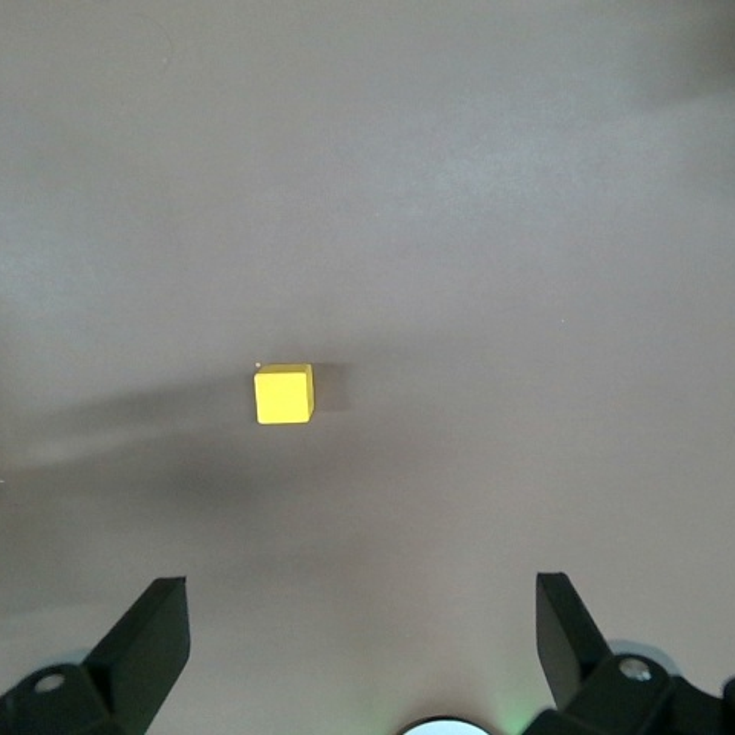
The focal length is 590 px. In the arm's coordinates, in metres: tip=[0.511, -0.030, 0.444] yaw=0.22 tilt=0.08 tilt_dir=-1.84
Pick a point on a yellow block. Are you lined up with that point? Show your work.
Yellow block: at (284, 386)
Where the gripper would land: (403, 347)
Gap right in the picture ≈ -0.110 m
Gap up in the picture ≈ -0.028 m
Picture right, in the arm's axes = (cos(yaw), sin(yaw)) = (cos(0.22), sin(0.22)) = (0.976, 0.218)
Picture up, in the arm's axes = (-sin(yaw), cos(yaw)) = (-0.218, 0.976)
Move = gap right × picture right + gap up × picture up = -0.110 × (0.976, 0.218) + (-0.028) × (-0.218, 0.976) = (-0.101, -0.051) m
Target = tip + move = (0.511, -0.030) + (-0.101, -0.051) = (0.410, -0.081) m
Distance to move = √((-0.101)² + (-0.051)²) = 0.113 m
Lined up (within 0.02 m)? 0.113 ≥ 0.02, so no
